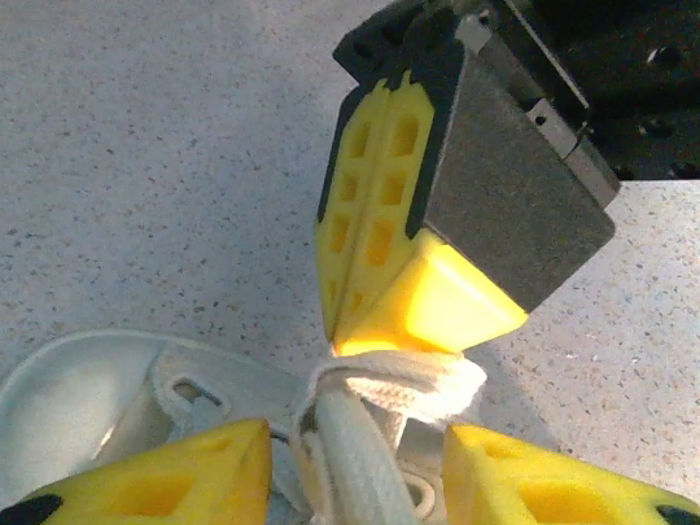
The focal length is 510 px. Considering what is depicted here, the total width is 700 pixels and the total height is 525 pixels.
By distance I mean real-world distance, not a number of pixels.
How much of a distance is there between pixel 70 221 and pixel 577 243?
0.243m

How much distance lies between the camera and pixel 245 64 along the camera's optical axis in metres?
0.365

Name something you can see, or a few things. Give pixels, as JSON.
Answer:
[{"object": "lace strand", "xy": [363, 475]}]

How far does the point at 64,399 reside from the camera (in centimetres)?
14.9

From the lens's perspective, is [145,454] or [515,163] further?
[515,163]

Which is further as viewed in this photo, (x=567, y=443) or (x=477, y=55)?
(x=567, y=443)

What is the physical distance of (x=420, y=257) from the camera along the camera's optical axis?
96mm

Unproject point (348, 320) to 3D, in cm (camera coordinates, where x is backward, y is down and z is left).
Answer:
(-11.3, 1.3, 0.0)

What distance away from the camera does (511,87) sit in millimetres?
113

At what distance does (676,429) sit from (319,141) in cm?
24.4

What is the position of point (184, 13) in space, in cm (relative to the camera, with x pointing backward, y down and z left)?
(-40.1, -19.9, 13.2)

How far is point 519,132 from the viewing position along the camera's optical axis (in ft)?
0.332

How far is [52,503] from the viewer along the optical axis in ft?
0.205

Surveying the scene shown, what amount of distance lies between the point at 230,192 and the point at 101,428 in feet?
0.535

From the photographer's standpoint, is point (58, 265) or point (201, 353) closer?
point (201, 353)

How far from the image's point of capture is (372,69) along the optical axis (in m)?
0.150

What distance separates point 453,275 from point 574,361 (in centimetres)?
17.3

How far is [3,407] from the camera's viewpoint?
0.487 ft
